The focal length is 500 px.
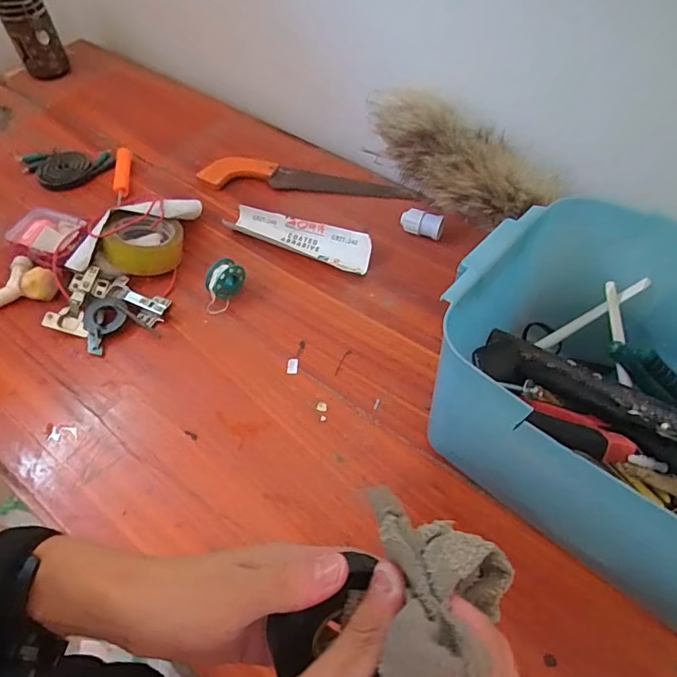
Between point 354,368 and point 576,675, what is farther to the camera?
point 354,368

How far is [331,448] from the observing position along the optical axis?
0.57 metres

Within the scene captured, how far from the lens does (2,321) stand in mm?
697

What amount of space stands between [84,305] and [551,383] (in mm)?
608

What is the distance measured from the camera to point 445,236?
2.635ft

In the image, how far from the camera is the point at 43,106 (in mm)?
1059

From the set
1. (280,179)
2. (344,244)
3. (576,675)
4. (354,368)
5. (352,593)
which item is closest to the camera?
(352,593)

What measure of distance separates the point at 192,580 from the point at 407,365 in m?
0.44

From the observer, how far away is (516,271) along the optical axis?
519 mm

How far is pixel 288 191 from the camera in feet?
2.82

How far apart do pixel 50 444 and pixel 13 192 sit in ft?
1.76

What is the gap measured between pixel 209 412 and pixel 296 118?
70.4 cm

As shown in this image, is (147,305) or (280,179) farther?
(280,179)

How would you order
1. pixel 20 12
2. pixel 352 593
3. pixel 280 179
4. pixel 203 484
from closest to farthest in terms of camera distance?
1. pixel 352 593
2. pixel 203 484
3. pixel 280 179
4. pixel 20 12

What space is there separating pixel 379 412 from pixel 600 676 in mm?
326

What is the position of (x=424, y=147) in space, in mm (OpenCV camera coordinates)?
(116, -256, 666)

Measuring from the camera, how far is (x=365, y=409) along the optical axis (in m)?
0.61

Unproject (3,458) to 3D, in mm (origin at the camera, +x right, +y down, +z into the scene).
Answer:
(-389, 139, 576)

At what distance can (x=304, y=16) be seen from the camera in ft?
2.43

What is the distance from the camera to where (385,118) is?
2.329ft

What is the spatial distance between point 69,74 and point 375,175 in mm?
791

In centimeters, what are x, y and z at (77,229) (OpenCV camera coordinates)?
(-39.6, -16.5, 75.2)

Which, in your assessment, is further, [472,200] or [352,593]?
[472,200]
